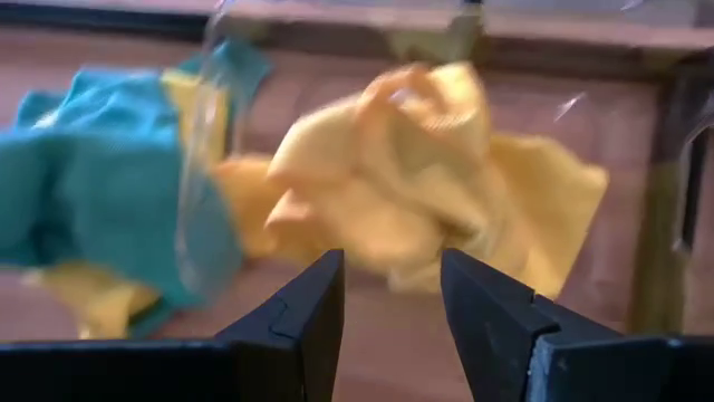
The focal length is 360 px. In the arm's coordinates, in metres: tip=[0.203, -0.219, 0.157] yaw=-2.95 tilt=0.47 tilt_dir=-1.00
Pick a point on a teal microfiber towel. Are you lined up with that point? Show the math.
Teal microfiber towel: pixel (93, 152)
Going straight down, the gripper lands at: (412, 249)
Error right in the picture: about -0.186 m
Error up in the picture: about 0.054 m
Picture right, in the arm's axes = (cos(yaw), sin(yaw)) = (cos(-2.95), sin(-2.95)) = (-0.982, -0.190)
Picture up, in the arm's axes = (-sin(yaw), cos(yaw)) = (0.190, -0.982)
Move = error right * picture right + error up * picture up = -0.186 * (-0.982, -0.190) + 0.054 * (0.190, -0.982) = (0.193, -0.018) m
Target = tip + move = (0.203, -0.219) + (0.193, -0.018) = (0.396, -0.237) m
Length of the move = sqrt(0.193^2 + (-0.018)^2) = 0.194 m
Lined up (within 0.02 m)? 0.194 >= 0.02, so no
